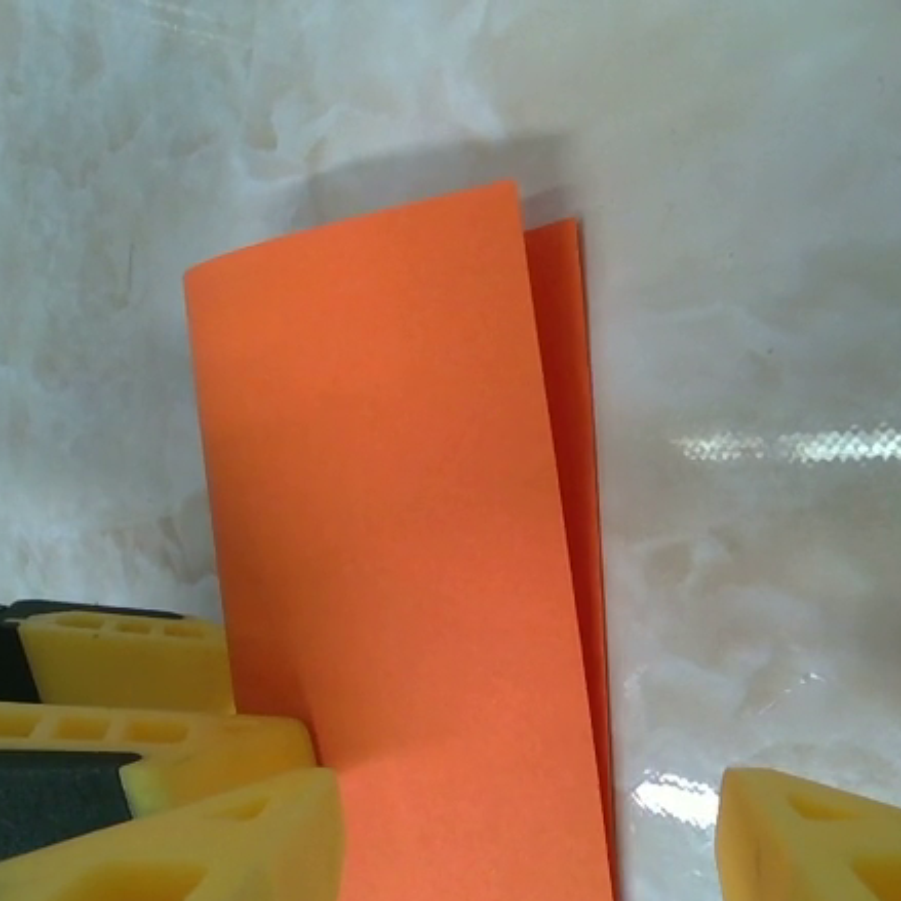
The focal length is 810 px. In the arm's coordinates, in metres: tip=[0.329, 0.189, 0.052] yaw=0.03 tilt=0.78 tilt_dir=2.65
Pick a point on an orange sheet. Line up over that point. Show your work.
Orange sheet: pixel (386, 503)
Spot straight below the gripper: (709, 707)
Error right in the image: about -0.050 m
Error up in the image: about 0.031 m
Image right, in the arm's axes = (cos(yaw), sin(yaw)) = (cos(0.03), sin(0.03)) = (1.000, 0.030)
Image up, in the arm's axes = (-sin(yaw), cos(yaw)) = (-0.030, 1.000)
Move = error right * image right + error up * image up = -0.050 * (1.000, 0.030) + 0.031 * (-0.030, 1.000) = (-0.051, 0.029) m
Target = tip + move = (0.329, 0.189) + (-0.051, 0.029) = (0.278, 0.218) m
Distance to move = sqrt((-0.051)^2 + 0.029^2) = 0.059 m
Lined up before the move (within 0.02 m)? 0.059 >= 0.02, so no
